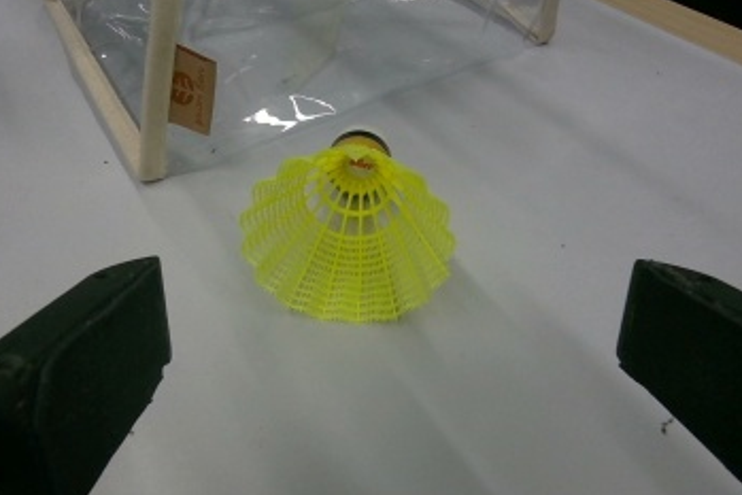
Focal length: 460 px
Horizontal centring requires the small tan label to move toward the right.
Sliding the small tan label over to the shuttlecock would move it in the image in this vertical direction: down.
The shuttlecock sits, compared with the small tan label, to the right in the photo.
